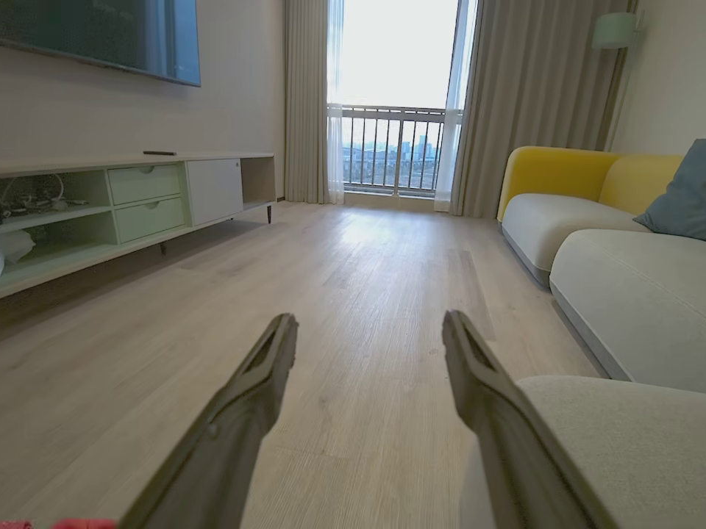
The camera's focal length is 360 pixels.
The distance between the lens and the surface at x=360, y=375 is 40.0 inches.
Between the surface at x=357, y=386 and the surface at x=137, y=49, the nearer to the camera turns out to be the surface at x=357, y=386.
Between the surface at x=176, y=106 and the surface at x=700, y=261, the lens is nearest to the surface at x=700, y=261.
